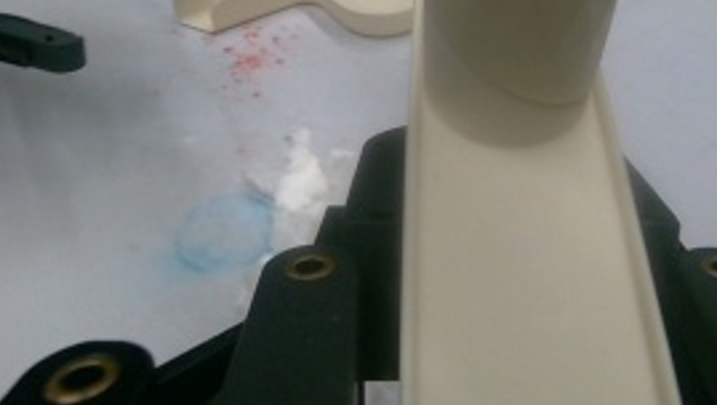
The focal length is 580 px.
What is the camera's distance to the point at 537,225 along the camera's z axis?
0.252ft

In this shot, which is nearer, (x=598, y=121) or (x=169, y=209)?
(x=598, y=121)

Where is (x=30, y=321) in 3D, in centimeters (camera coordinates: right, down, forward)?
(-13.2, 4.8, 26.0)

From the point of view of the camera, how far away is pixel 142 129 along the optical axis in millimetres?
330

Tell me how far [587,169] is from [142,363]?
6.2cm

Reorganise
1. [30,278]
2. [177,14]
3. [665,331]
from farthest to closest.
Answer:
[177,14] > [30,278] > [665,331]

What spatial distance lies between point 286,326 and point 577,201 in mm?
42

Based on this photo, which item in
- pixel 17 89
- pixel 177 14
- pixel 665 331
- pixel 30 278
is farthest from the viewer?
pixel 177 14

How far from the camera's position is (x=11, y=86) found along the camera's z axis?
0.360 m

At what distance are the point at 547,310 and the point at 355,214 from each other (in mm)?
31

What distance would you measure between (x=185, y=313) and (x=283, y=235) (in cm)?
5.1

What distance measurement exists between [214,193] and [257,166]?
2.5 cm

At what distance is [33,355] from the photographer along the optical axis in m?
0.250

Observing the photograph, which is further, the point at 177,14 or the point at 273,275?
the point at 177,14

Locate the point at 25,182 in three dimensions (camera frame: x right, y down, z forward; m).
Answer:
(-0.163, -0.011, 0.311)

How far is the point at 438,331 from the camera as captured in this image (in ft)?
0.232

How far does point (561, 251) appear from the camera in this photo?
0.243 ft

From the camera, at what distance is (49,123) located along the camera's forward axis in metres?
0.337

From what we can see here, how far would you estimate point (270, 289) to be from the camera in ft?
0.237

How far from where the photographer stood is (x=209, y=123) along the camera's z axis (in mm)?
329

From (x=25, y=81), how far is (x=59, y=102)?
32 millimetres

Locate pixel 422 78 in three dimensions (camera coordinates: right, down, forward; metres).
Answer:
(0.010, -0.019, 0.088)

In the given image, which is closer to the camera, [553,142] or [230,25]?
[553,142]
